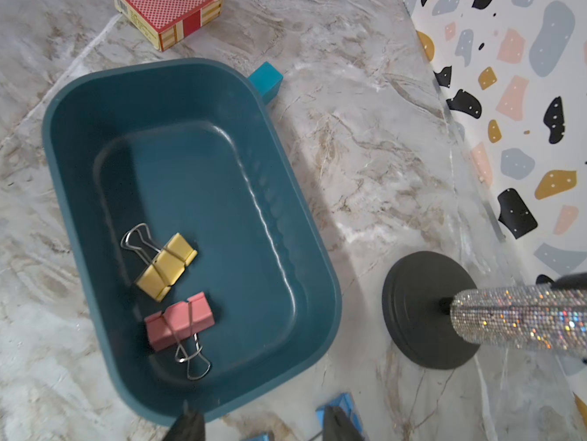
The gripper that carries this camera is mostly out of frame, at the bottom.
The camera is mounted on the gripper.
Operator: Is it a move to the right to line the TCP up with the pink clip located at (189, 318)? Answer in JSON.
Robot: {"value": false}
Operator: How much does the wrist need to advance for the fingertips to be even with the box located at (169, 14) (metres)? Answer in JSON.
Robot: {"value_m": 0.311}
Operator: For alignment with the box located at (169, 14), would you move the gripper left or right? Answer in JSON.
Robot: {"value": "left"}
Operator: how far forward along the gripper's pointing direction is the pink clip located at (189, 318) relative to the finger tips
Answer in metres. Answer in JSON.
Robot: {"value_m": 0.128}
